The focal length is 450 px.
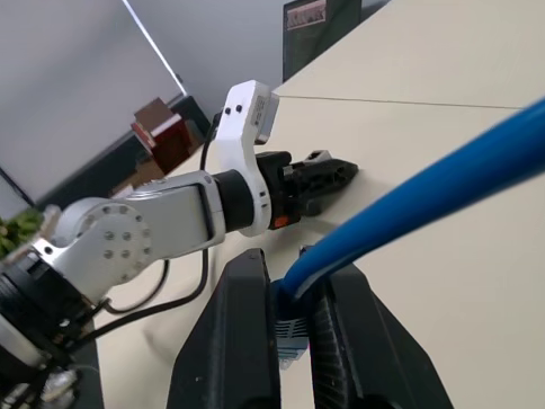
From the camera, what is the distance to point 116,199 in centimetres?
28.6

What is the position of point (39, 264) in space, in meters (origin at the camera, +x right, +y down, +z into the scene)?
(-0.146, 0.038, 0.266)

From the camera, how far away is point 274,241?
0.385 meters

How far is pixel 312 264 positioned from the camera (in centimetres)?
6.9

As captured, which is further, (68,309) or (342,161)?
(342,161)

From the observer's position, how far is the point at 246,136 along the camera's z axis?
1.139 feet

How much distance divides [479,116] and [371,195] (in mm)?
110

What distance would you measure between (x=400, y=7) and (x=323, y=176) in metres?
0.480

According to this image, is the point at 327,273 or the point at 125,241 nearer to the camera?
the point at 327,273

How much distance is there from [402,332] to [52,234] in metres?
0.260

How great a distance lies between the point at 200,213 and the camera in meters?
0.321

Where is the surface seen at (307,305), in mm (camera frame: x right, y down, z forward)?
(7, 19, 82)

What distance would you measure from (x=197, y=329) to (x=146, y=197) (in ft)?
0.780

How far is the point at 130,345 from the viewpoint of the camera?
1.209 feet

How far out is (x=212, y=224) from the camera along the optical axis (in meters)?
0.328

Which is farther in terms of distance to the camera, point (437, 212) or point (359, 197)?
point (359, 197)

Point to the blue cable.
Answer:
(467,172)

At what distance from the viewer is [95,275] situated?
277mm
